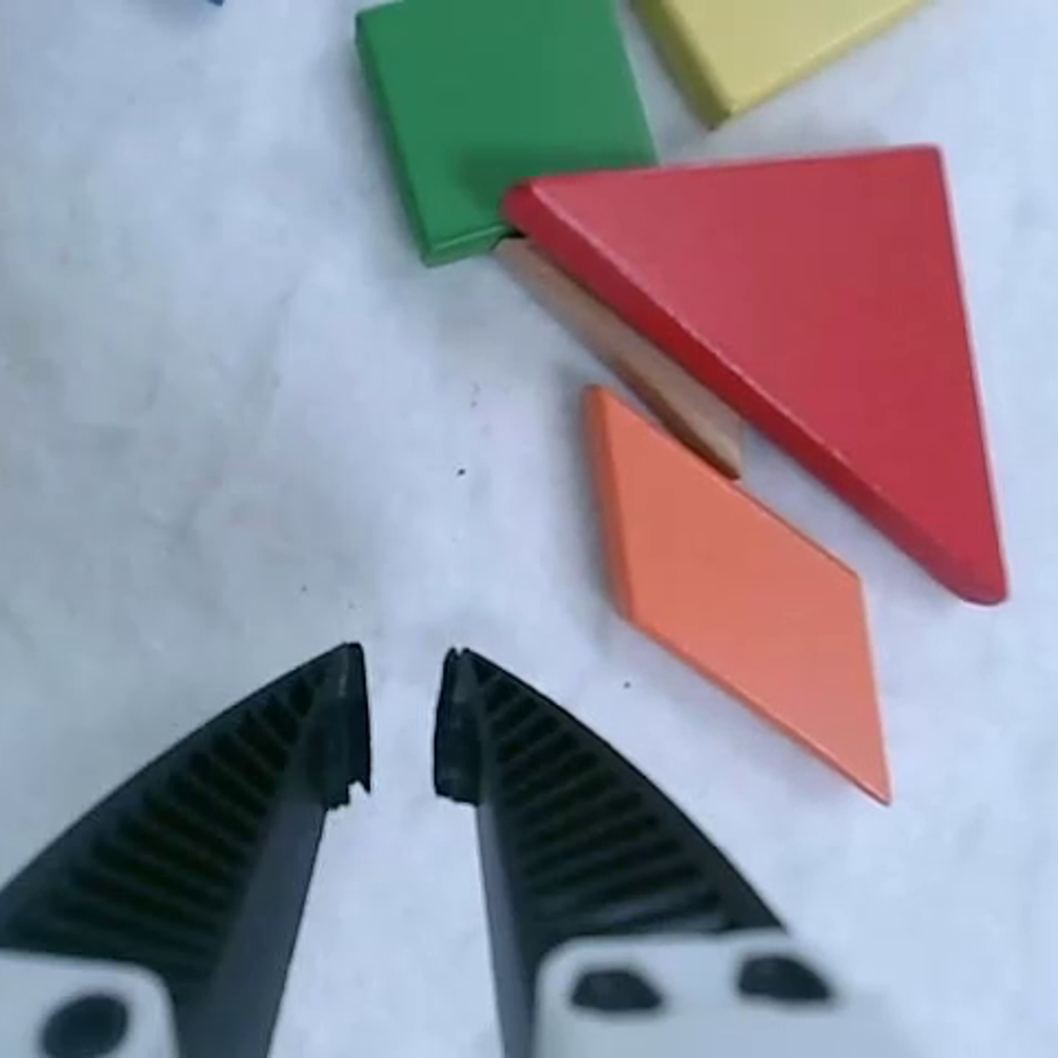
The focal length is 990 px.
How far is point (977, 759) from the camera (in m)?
0.155
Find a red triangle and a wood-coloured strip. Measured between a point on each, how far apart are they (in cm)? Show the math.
Red triangle: pixel (794, 307), depth: about 13.7 cm
Wood-coloured strip: pixel (620, 364), depth: about 14.4 cm
Gap across the image: about 2.3 cm
Depth gap = 14.4 - 13.7 = 0.7 cm
Total distance = sqrt(gap across the image^2 + depth gap^2) = sqrt(2.3^2 + 0.7^2) = 2.4 cm
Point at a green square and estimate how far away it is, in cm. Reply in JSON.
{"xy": [503, 111], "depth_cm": 13.7}
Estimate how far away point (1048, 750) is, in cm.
15.6
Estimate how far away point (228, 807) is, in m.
0.099
